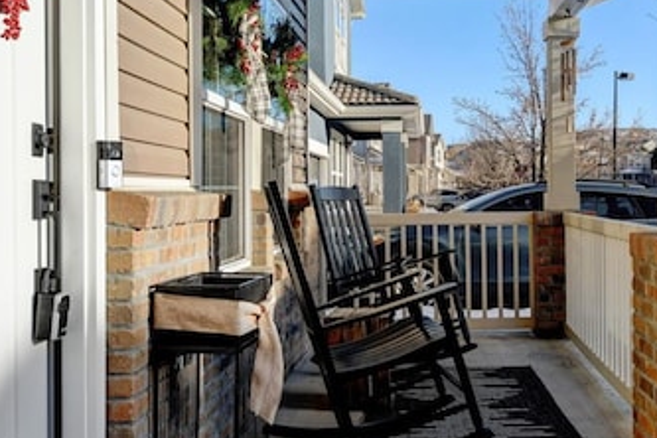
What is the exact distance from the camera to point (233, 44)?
3.67 m

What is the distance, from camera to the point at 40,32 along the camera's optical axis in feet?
7.13

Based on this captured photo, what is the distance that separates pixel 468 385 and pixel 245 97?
175cm

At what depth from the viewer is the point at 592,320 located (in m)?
4.39

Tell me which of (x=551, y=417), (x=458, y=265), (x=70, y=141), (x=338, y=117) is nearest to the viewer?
(x=70, y=141)

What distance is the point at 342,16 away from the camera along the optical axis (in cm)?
1251

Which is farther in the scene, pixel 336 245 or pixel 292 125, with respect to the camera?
pixel 292 125

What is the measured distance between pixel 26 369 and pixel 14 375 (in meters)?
0.05

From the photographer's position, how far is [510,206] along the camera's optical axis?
694 cm

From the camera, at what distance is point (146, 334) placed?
2.35 metres

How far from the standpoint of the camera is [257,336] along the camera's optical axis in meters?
2.46

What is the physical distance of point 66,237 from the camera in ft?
7.27

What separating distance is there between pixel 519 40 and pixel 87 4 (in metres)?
11.2

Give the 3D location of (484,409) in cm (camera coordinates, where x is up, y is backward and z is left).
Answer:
(-89, -373, -73)

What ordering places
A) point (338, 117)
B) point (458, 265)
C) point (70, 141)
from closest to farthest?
1. point (70, 141)
2. point (458, 265)
3. point (338, 117)

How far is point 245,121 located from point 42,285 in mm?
2001

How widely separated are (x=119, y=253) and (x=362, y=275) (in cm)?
194

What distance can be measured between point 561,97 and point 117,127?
3933 millimetres

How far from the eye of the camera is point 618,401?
3.75 m

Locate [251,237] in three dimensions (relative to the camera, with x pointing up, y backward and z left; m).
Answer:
(-0.09, -3.99, 0.36)

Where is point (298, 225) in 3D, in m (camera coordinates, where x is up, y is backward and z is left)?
(-0.04, -4.93, 0.17)

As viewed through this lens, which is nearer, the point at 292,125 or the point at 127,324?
the point at 127,324

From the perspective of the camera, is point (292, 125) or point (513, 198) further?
point (513, 198)
